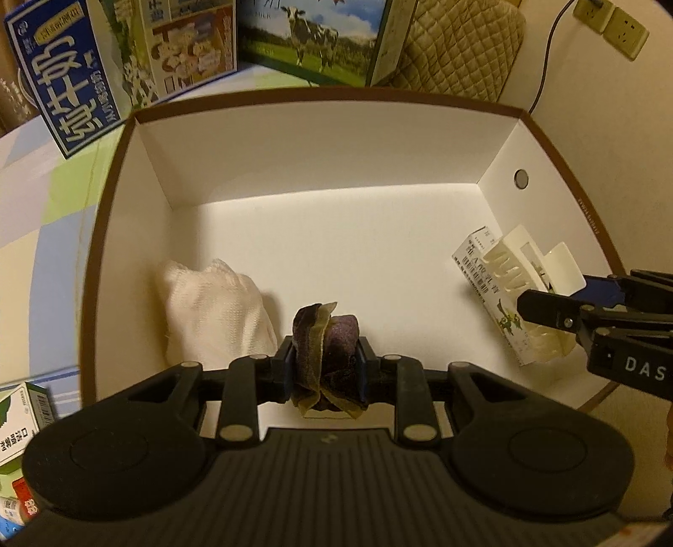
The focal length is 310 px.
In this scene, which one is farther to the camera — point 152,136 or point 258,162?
point 258,162

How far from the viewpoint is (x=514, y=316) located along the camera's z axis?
0.752ft

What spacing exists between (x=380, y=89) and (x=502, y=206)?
0.189 meters

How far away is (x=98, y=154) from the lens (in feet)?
0.959

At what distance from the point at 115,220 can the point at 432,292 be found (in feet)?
0.814

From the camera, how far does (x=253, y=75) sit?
389 millimetres

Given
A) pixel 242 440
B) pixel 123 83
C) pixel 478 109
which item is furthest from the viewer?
pixel 123 83

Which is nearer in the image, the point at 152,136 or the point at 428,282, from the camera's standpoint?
the point at 152,136

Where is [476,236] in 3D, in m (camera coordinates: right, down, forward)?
(0.128, -0.027, 0.251)

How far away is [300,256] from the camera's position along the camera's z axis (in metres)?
0.264

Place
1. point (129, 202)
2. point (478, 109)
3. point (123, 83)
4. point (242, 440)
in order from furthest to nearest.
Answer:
point (123, 83) → point (478, 109) → point (129, 202) → point (242, 440)

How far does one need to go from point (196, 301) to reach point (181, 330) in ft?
0.083

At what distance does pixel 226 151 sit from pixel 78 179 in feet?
0.732

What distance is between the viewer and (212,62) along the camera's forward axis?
1.130ft

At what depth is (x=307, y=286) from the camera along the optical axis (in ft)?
0.830

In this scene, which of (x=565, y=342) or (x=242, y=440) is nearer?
(x=242, y=440)

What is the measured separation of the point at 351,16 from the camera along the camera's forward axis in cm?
28.0

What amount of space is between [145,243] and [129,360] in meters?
0.088

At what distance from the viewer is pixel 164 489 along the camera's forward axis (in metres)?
0.039

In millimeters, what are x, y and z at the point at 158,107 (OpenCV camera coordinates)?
(-119, -112, 175)

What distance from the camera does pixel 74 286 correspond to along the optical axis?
22.2 cm

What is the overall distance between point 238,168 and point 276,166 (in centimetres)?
3.3

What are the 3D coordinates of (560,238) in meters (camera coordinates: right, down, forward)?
(0.209, -0.026, 0.227)
